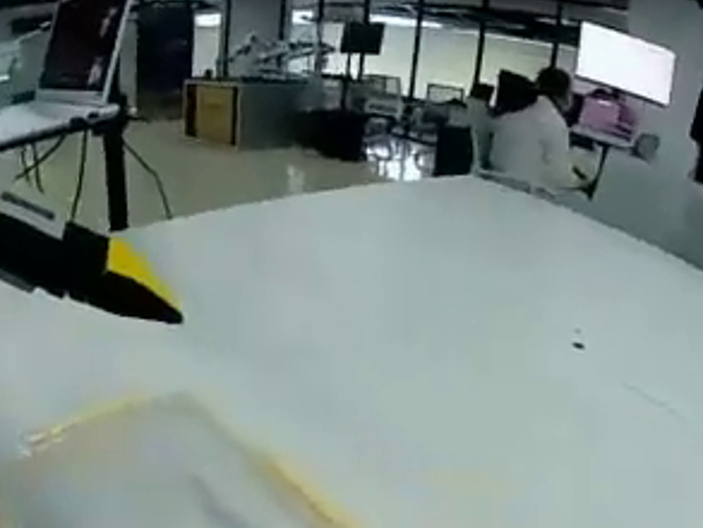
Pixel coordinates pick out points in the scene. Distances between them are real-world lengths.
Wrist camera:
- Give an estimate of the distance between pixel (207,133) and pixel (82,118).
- My estimate is 4.322 meters.
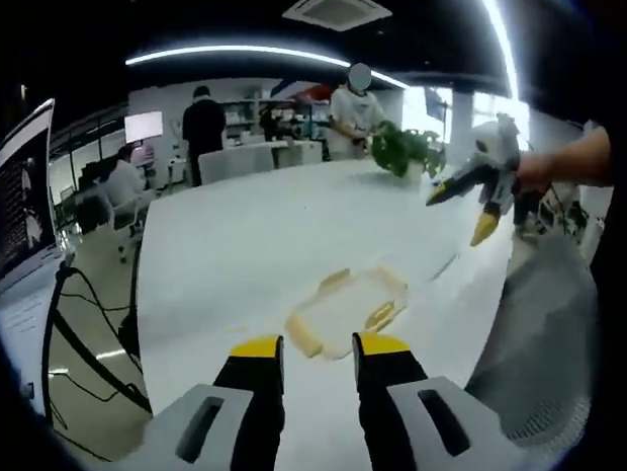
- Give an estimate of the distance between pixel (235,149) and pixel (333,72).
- My estimate is 5.157 meters.
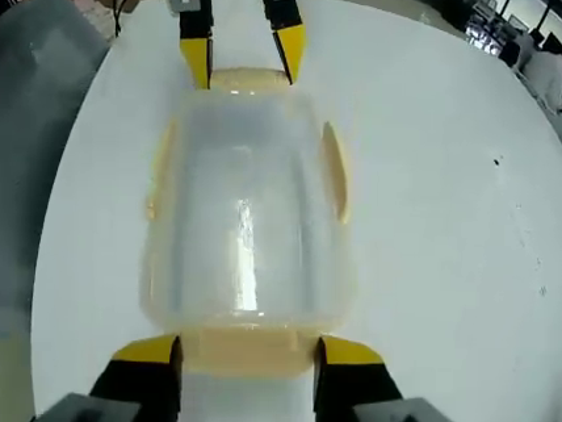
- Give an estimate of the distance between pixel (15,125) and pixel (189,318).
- My estimate is 0.286 meters.
